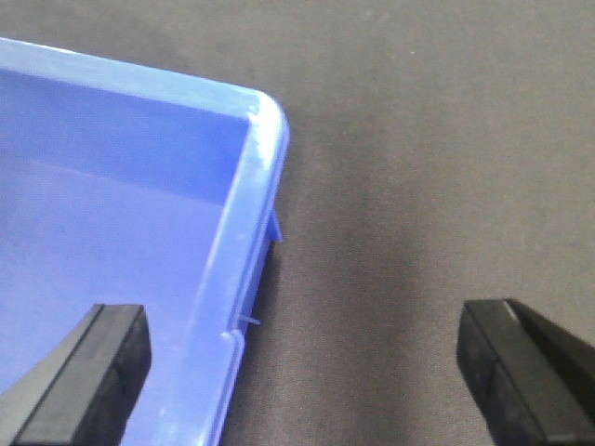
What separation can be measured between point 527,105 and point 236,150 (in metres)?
0.28

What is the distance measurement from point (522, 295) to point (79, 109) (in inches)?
13.59

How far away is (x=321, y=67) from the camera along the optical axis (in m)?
0.43

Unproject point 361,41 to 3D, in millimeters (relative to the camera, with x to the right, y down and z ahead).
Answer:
(61, -159, 442)

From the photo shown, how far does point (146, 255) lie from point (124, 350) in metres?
0.29

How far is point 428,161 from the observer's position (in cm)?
40.2

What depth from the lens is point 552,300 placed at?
36.4 cm

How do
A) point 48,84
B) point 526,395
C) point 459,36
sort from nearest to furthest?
point 526,395 < point 48,84 < point 459,36

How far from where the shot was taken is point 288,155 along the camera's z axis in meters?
0.41

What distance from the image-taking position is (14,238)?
1.262 feet

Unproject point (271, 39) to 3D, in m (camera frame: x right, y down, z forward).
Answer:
(-0.025, -0.162, 0.445)

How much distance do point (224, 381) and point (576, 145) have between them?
363 mm

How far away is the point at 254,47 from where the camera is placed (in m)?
0.44

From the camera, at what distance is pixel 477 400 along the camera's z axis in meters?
0.10

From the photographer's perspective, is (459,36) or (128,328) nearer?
(128,328)

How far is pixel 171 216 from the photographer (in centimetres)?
37.9

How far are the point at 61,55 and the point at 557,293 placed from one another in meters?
0.38

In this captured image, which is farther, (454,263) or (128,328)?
(454,263)

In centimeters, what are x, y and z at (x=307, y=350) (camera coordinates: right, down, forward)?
(0.8, 11.2, 36.1)

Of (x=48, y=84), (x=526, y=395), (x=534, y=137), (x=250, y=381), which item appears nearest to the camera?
(x=526, y=395)

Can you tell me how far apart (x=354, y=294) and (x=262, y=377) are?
0.10m

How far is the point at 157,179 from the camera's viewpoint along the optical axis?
36.4cm

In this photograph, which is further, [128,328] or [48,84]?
[48,84]
